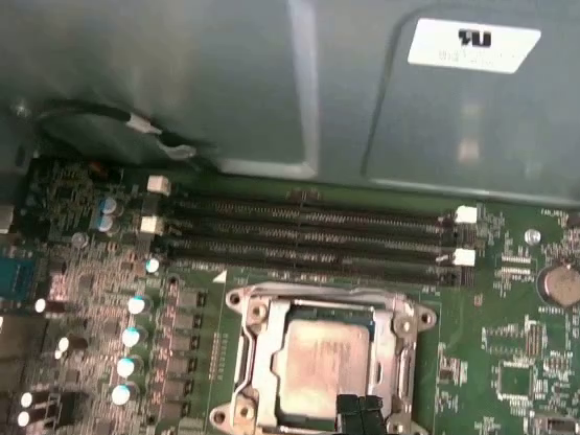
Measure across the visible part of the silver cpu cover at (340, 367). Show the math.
True size ≈ 8.3 cm
Edges: (236, 360), (413, 373)
Size in pixels = √((413 − 236)² + (373 − 360)²) = 177 px
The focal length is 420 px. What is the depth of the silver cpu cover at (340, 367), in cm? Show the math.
Distance from the camera = focal length × true size ÷ size in pixels = 420 × 8.3 ÷ 177 = 19.7 cm
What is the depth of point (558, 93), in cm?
12.2
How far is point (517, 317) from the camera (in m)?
0.204
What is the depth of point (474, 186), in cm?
20.2
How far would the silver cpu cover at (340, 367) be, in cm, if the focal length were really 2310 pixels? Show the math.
Distance from the camera = focal length × true size ÷ size in pixels = 2310 × 8.3 ÷ 177 = 108.3 cm
